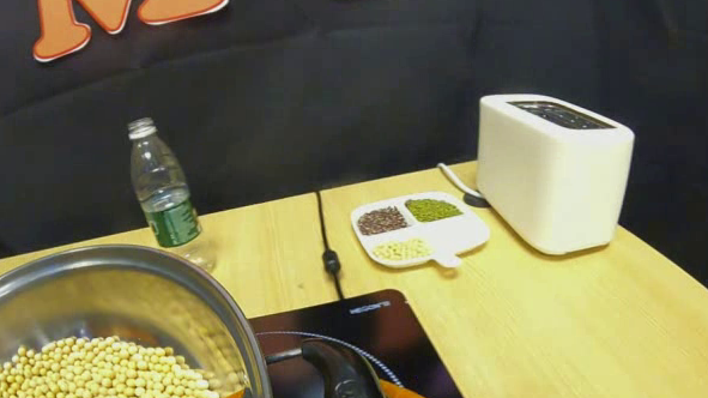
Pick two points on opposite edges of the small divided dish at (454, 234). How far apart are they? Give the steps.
Real span: about 16.9 cm
Edge pixels: (352, 230), (488, 230)
Apparent span = 488 - 352 = 136 px
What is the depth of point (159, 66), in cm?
55.1
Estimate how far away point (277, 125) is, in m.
0.62
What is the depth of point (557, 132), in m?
0.30
